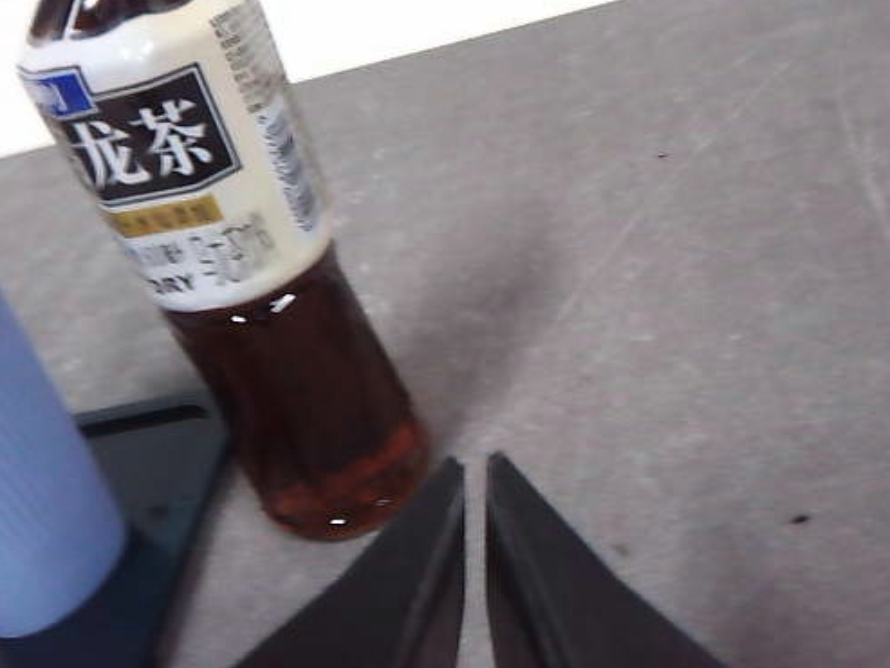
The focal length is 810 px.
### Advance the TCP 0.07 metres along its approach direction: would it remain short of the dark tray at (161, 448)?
yes

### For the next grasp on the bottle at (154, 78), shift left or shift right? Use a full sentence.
Compared with the jaws, the bottle at (154, 78) is off to the left.

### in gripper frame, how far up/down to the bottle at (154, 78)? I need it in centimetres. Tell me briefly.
You'd move 4.9 centimetres up.

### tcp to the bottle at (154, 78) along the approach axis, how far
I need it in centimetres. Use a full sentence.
The approach-axis offset between the TCP and the bottle at (154, 78) is 9.4 centimetres.

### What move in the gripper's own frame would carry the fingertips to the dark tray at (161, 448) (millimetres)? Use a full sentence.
It's 127 millimetres to the left, 109 millimetres down and 183 millimetres forward in the gripper's frame.

